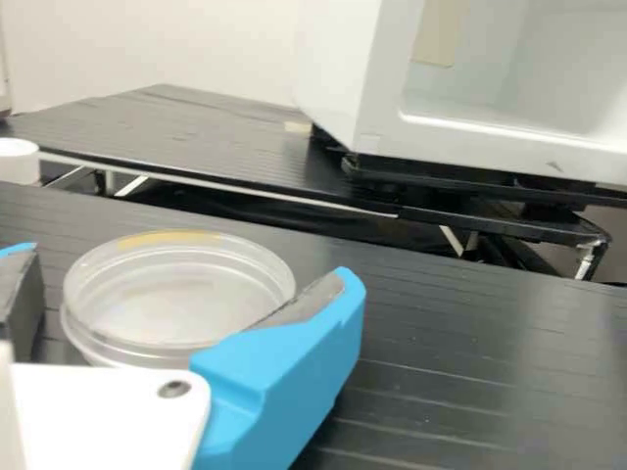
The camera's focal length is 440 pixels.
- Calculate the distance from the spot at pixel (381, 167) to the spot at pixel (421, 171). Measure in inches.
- 1.5 in
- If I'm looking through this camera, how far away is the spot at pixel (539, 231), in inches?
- 15.3 in
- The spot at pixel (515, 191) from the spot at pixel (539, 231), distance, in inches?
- 1.7 in
